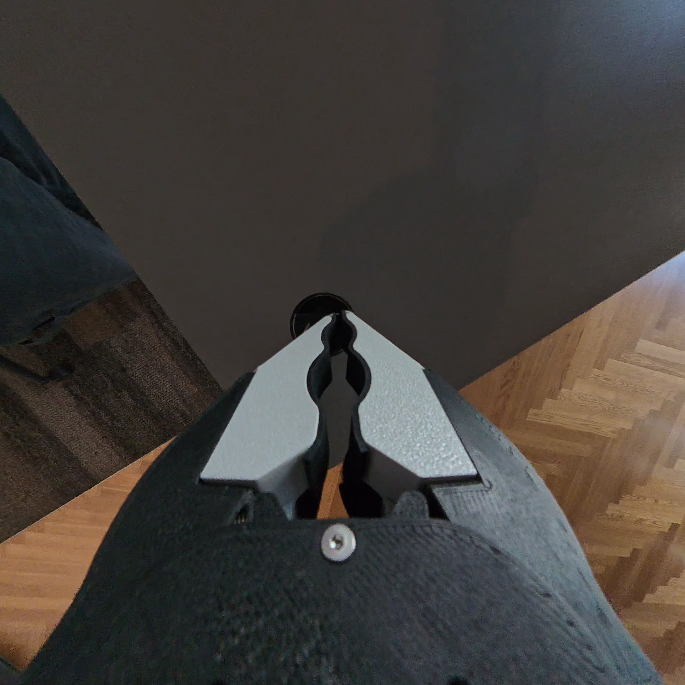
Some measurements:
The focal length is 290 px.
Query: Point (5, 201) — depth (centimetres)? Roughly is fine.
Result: about 36 cm
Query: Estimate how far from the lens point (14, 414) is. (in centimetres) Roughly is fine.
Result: about 113 cm
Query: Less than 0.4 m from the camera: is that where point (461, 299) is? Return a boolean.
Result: true
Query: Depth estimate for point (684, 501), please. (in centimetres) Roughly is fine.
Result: about 175 cm
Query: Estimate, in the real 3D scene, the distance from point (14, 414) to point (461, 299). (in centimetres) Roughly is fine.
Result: about 169 cm
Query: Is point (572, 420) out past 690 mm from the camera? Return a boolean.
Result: true
